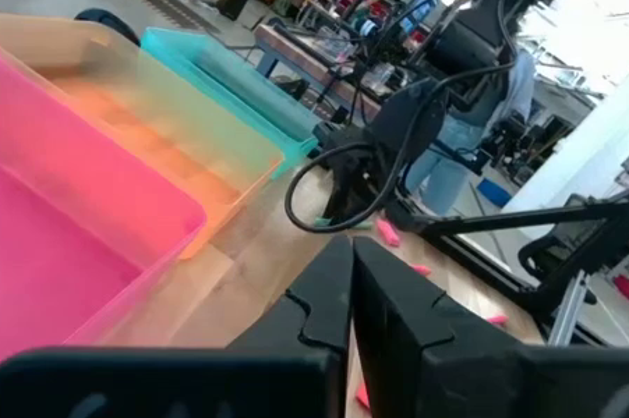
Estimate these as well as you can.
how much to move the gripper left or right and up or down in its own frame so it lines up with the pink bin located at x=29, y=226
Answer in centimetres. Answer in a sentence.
Move the gripper 20.2 cm left and 7.5 cm down.

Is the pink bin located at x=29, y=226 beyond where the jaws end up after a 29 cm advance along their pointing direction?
No.

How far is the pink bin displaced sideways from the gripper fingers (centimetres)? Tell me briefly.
Roughly 20.2 cm left.

